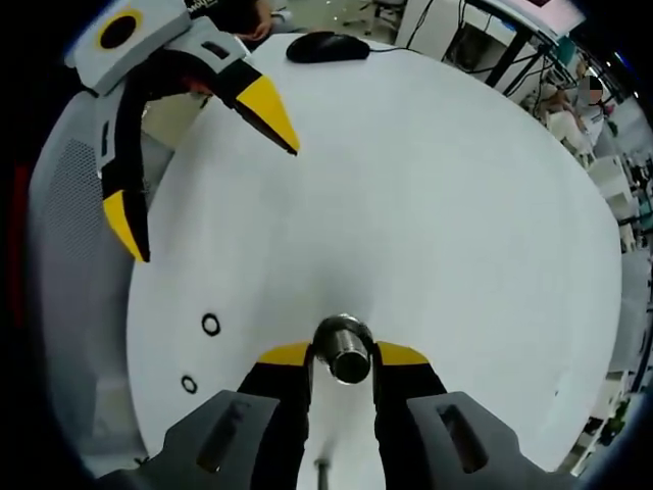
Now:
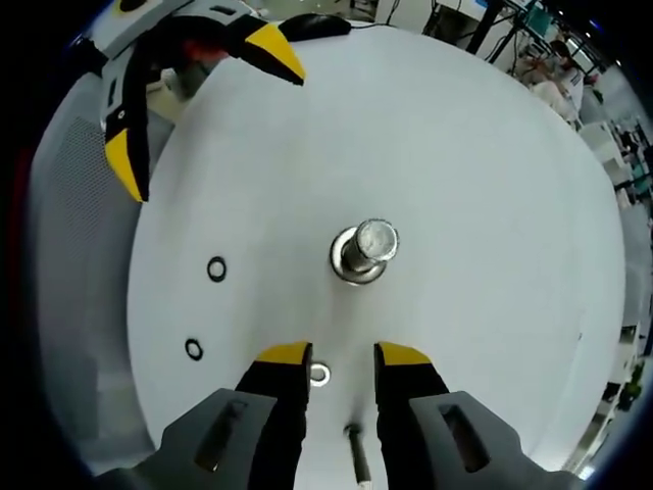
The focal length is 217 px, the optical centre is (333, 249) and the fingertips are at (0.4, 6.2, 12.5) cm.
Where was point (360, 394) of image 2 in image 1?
[332, 432]
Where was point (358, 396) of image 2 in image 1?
[330, 434]
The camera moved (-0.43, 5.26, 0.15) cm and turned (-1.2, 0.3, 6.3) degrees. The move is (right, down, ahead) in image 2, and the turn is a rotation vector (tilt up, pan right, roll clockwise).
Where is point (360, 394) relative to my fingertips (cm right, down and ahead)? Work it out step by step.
In image 1: (332, 432)
Lens distortion: too large to triangulate
Estimated depth: about 13.3 cm
Right of the camera: about 2.0 cm
Down from the camera: about 10.6 cm
Offset = (right, down, depth) - fingertips = (2.0, 10.6, 13.3) - (0.4, 6.2, 12.5) = (1.6, 4.4, 0.8) cm
Is that point where the fingertips would close? no
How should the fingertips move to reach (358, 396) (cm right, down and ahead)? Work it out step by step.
In image 1: (330, 434)
Lens distortion: too large to triangulate
Estimated depth: about 13.3 cm
Right of the camera: about 1.9 cm
Down from the camera: about 10.8 cm
Offset = (right, down, depth) - fingertips = (1.9, 10.8, 13.3) - (0.4, 6.2, 12.5) = (1.5, 4.6, 0.8) cm
Is that point where the fingertips would close? no
